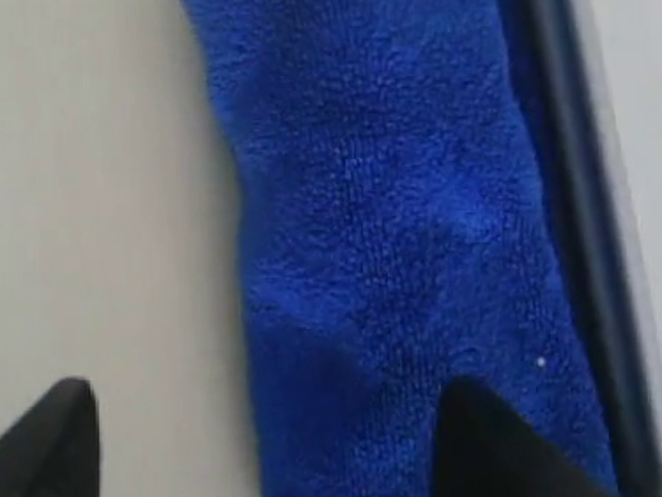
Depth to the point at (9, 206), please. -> ~18.0 centimeters
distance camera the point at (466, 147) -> ~16.4 centimeters
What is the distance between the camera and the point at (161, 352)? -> ~18.9 centimeters
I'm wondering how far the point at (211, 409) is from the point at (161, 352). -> ~1.7 centimeters
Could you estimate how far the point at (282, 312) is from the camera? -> ~16.8 centimeters
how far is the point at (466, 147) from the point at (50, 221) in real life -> ~8.8 centimeters
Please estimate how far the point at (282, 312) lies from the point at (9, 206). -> ~6.3 centimeters
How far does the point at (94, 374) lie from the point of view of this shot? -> ~18.5 centimeters
